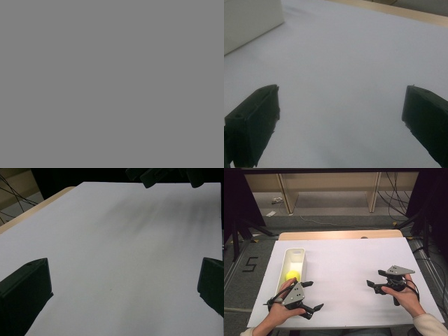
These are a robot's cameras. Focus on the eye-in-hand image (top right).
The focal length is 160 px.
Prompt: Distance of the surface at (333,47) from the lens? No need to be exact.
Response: 32 centimetres.

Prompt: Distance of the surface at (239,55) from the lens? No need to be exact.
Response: 32 centimetres.

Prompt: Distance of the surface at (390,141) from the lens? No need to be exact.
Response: 19 centimetres.

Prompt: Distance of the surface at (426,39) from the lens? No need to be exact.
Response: 32 centimetres.

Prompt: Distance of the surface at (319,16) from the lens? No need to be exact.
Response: 42 centimetres.

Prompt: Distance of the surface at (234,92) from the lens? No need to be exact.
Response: 25 centimetres.

